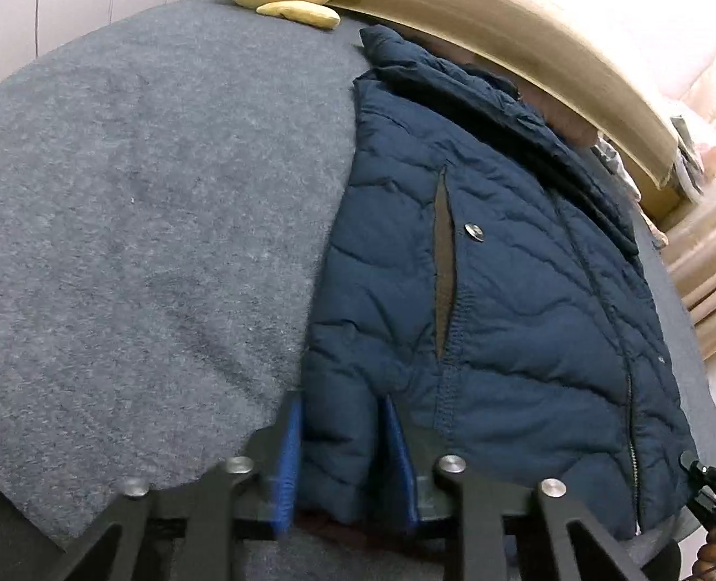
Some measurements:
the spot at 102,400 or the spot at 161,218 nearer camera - the spot at 102,400
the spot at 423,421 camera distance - 126 millimeters
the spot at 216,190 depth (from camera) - 160 millimeters
